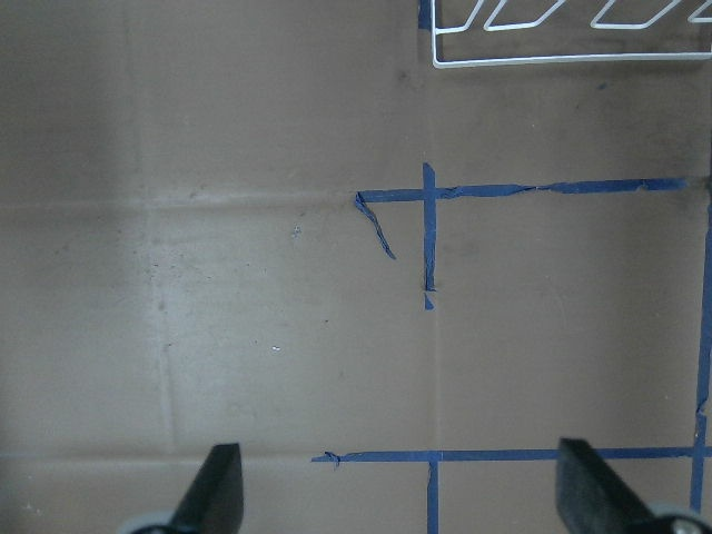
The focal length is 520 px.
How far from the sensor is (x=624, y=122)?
0.432m

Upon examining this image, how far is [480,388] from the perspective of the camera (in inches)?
18.50

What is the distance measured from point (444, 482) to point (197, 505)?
41.6cm

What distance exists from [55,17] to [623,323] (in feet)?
1.842

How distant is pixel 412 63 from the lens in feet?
1.423

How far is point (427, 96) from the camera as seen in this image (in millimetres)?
437

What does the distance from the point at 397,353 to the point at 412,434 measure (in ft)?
0.258

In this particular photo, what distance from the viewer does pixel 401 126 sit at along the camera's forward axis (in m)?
0.441

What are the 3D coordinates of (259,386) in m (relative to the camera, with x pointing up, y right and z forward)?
(-0.111, -0.091, 0.480)

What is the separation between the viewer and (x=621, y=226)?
0.444 metres

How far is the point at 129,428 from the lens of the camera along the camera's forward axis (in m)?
0.493

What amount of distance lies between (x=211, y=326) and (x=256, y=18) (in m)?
0.271

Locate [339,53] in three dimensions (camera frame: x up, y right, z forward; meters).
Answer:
(0.179, -0.016, 0.436)

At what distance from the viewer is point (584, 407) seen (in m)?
0.467

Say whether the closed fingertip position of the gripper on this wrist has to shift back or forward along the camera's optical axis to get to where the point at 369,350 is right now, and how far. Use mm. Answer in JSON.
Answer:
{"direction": "forward", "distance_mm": 310}

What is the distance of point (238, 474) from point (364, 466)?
369 millimetres

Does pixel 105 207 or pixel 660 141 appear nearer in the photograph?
pixel 660 141

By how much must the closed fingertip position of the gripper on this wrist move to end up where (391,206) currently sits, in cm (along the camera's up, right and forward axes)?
(11.1, 1.7, 29.1)

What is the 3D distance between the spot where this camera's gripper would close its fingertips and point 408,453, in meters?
0.344

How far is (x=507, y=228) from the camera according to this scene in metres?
0.449

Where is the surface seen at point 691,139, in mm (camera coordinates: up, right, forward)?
(107, 279, 431)

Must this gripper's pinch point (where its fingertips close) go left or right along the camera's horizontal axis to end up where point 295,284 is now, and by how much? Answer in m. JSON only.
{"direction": "left", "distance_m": 0.068}

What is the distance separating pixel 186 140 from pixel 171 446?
0.286 meters
